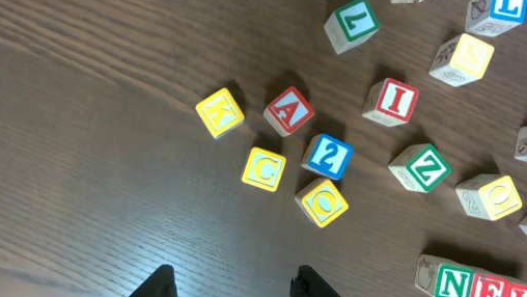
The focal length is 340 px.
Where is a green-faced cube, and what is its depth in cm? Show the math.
Pixel: (352, 24)
Edge pixels: (342, 8), (360, 44)
Size in the image = √((360 - 342)² + (44 - 8)²) = 40 px
Physical size ≈ 3.3 cm
Depth = focal length × physical size / size in the image = 340 × 3.3 / 40 = 28.1 cm
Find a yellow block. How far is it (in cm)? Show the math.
Pixel: (219, 109)
Edge pixels: (210, 96), (229, 128)
Size in the image = √((229 - 210)² + (128 - 96)²) = 37 px
Physical size ≈ 3.0 cm
Depth = focal length × physical size / size in the image = 340 × 3.0 / 37 = 27.6 cm
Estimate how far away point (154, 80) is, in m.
0.30
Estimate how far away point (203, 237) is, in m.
0.30
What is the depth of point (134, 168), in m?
0.30
